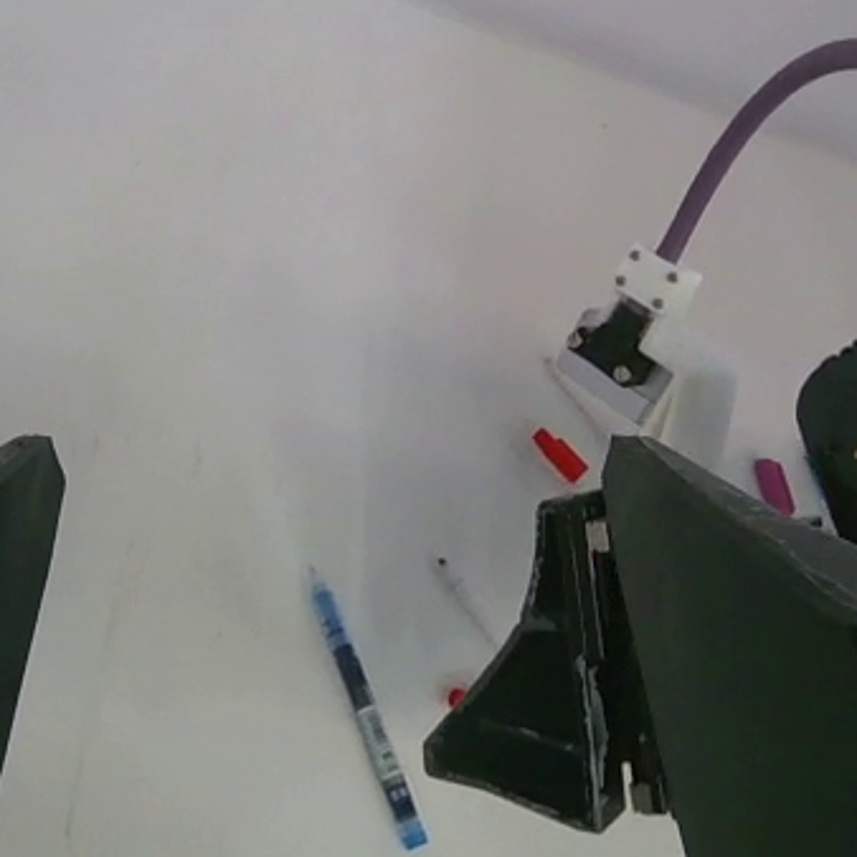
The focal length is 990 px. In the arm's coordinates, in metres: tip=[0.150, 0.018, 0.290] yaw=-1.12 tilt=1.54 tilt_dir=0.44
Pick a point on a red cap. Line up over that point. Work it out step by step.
Red cap: pixel (559, 455)
Going straight down, the gripper lands at: (79, 836)
Error right in the image ≈ 0.227 m
Error up in the image ≈ 0.202 m
Image right, in the arm's axes = (cos(yaw), sin(yaw)) = (cos(-1.12), sin(-1.12)) = (0.436, -0.900)
Image up, in the arm's axes = (-sin(yaw), cos(yaw)) = (0.900, 0.436)
Move = error right × image right + error up × image up = 0.227 × (0.436, -0.900) + 0.202 × (0.900, 0.436) = (0.281, -0.116) m
Target = tip + move = (0.150, 0.018) + (0.281, -0.116) = (0.431, -0.098) m
Distance to move = √(0.281² + (-0.116)²) = 0.304 m
Lined up already (within 0.02 m)? 0.304 ≥ 0.02, so no
